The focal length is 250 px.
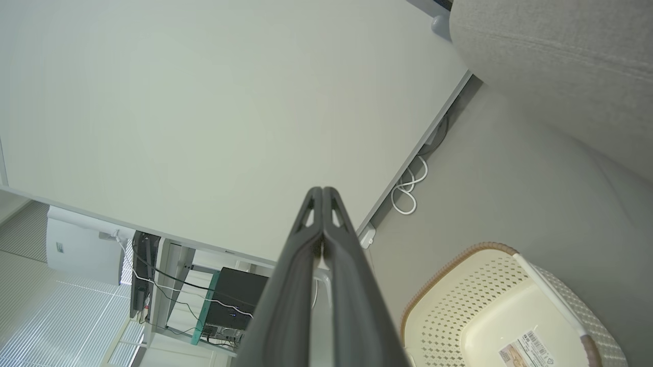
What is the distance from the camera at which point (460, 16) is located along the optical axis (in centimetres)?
33.1

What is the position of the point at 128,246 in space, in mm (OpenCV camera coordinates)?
(-793, 265, 988)

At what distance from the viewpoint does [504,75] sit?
28.8cm

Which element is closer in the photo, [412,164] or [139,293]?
[412,164]

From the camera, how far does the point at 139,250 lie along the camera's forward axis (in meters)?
0.981

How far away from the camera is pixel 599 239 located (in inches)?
14.51

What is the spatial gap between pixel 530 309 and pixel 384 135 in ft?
1.721

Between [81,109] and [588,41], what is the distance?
0.964 metres

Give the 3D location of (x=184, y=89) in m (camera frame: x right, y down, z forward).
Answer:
(-0.360, -0.238, 0.636)

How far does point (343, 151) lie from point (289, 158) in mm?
169

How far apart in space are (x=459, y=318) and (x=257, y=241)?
69.6 centimetres

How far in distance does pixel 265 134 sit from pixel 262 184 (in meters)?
0.173

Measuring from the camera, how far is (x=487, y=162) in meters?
0.613

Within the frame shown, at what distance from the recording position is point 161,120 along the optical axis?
0.674 m

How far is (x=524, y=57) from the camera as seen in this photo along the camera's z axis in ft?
0.760

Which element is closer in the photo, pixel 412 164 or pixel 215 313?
pixel 412 164

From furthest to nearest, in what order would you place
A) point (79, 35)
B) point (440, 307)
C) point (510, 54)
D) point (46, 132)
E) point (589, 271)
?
point (46, 132) > point (79, 35) > point (440, 307) > point (589, 271) > point (510, 54)

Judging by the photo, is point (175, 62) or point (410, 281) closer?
point (175, 62)

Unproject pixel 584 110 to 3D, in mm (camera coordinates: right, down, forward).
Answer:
(221, -60, 198)

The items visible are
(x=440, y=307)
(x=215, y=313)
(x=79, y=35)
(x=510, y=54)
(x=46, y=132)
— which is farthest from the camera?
(x=215, y=313)

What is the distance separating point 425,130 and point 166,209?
34.57 inches

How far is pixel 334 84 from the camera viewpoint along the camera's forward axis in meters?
0.661

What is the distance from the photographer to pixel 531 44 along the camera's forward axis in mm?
217
